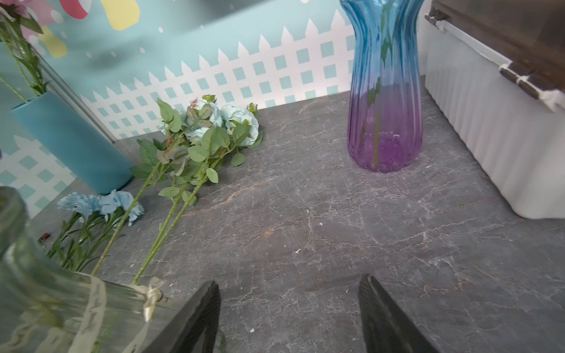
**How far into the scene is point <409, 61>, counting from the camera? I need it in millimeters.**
Approx. 239 millimeters

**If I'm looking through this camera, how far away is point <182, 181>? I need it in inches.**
Approx. 16 inches

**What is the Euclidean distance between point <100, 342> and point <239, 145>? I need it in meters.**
Approx. 0.38 meters

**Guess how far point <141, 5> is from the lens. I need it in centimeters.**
Approx. 53 centimeters

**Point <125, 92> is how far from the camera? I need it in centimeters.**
Approx. 69 centimeters

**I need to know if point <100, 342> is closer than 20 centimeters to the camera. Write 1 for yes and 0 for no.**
1

